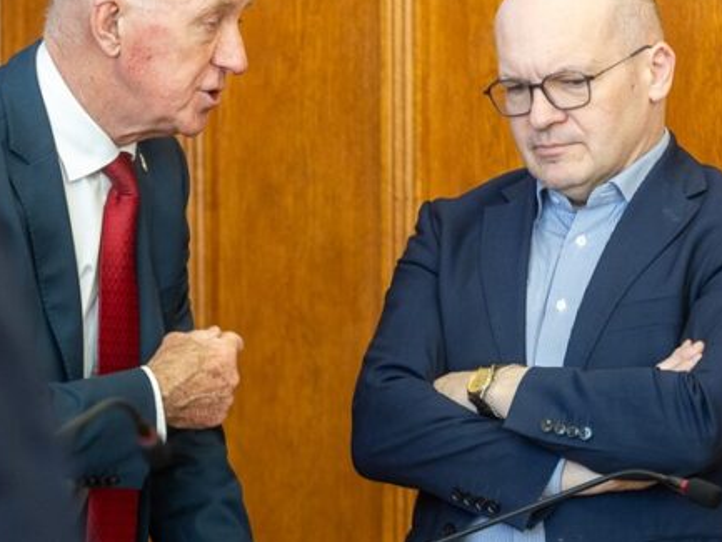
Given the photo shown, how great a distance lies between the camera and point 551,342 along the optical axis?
6.50 m

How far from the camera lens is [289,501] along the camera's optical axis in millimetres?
8344

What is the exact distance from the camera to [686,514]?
20.1 ft

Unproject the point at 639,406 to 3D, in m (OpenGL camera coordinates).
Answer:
(0.39, -0.19, -6.04)

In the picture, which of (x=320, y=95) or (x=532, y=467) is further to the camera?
(x=320, y=95)

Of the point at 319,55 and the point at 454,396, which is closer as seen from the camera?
the point at 454,396

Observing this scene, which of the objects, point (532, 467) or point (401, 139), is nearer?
point (532, 467)

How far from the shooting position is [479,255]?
6656 mm

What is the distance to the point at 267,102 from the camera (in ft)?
27.4

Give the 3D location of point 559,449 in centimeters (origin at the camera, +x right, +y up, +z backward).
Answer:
(28, -25, -609)

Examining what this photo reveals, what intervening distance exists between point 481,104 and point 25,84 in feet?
7.26

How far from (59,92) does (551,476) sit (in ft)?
2.95

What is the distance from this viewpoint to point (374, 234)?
833 cm

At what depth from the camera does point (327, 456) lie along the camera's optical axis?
8.35 meters

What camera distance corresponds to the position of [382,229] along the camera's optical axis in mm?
8327

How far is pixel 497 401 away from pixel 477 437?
70 mm

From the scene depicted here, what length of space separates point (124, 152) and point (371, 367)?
1.98 feet

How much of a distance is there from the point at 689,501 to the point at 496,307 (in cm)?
59

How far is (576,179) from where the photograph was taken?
6495 mm

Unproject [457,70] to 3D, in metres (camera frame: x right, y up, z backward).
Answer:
(0.19, 0.38, -8.25)

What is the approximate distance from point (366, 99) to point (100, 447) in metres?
2.94
